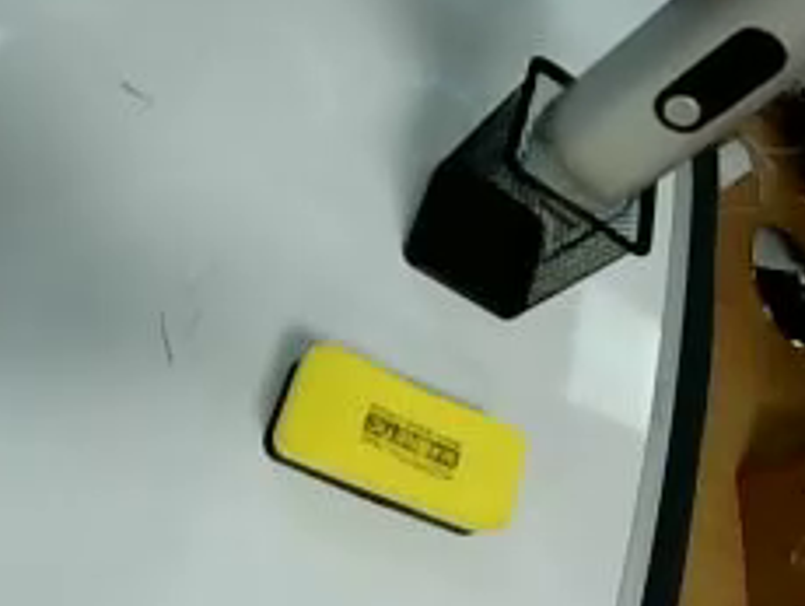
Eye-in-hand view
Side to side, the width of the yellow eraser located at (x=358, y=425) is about 5.1 cm.
